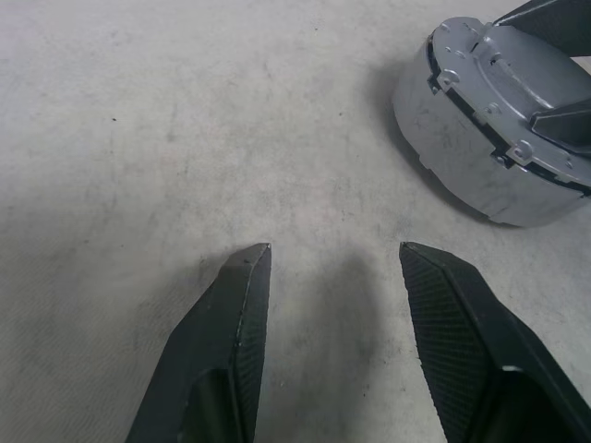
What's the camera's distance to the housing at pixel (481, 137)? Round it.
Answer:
around 12 cm
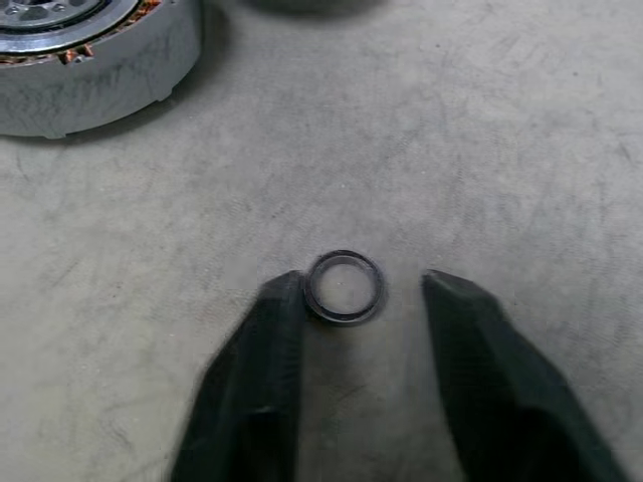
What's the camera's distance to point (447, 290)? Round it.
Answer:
around 8 cm
